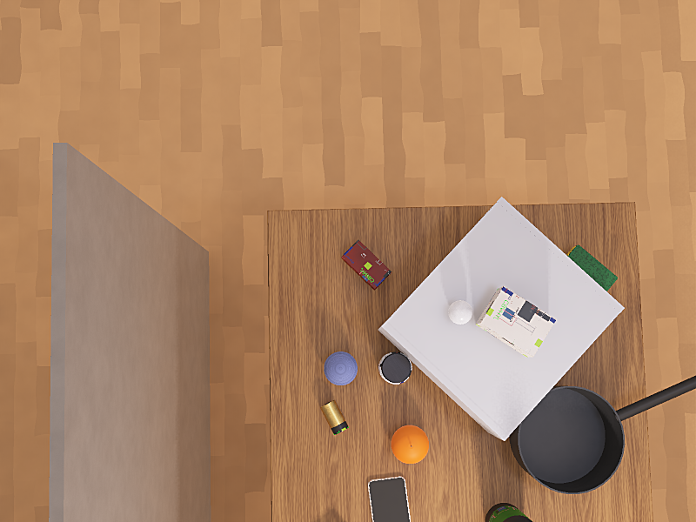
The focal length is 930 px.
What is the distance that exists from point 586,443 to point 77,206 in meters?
1.087

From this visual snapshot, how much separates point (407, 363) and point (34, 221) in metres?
1.400

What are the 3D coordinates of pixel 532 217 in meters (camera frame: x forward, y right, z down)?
(1.894, 0.377, -0.088)

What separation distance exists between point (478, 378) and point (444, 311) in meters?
0.134

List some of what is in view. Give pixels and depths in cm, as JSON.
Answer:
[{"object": "box", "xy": [366, 264], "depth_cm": 185.2}, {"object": "pot", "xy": [578, 437], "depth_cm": 184.3}]

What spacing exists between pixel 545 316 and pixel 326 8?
1470mm

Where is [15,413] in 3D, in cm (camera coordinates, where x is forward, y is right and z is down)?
(262.0, -94.0, 43.1)

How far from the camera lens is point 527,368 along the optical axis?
1.665 meters

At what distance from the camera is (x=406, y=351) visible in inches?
66.74

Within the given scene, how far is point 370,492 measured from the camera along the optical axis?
5.997ft

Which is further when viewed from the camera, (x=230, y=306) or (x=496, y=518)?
(x=230, y=306)

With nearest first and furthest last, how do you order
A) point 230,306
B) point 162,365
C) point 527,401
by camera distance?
point 527,401 → point 162,365 → point 230,306

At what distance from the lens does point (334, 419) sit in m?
1.819

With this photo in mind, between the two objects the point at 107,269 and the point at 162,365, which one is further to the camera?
the point at 162,365

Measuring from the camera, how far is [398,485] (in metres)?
1.830

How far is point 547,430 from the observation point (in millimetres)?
1845

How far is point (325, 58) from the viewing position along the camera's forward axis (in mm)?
2728

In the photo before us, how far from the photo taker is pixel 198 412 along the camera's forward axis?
7.952ft
